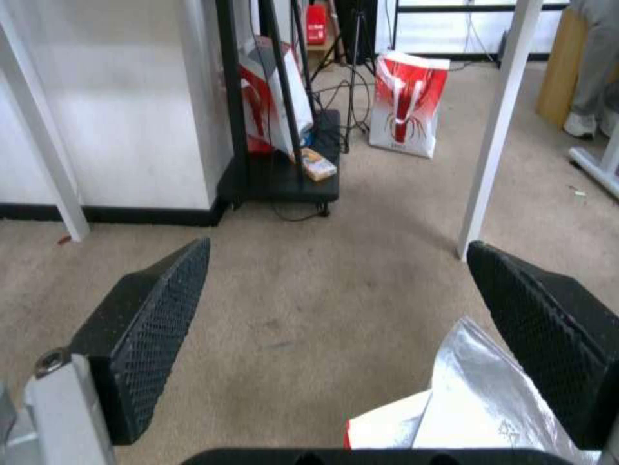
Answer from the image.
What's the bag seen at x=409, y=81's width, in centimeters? 26.1
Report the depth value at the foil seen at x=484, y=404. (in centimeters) 34.9
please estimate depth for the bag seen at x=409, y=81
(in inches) 50.5
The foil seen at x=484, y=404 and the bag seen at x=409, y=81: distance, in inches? 44.7
